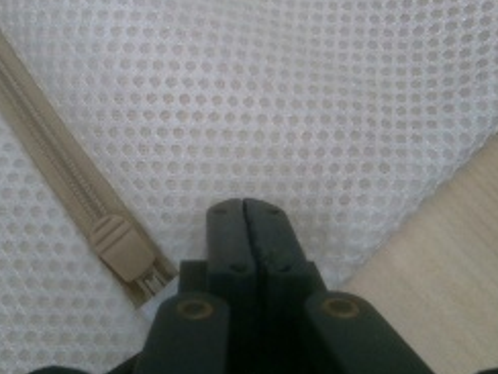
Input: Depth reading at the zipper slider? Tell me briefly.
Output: It's 10 cm away.
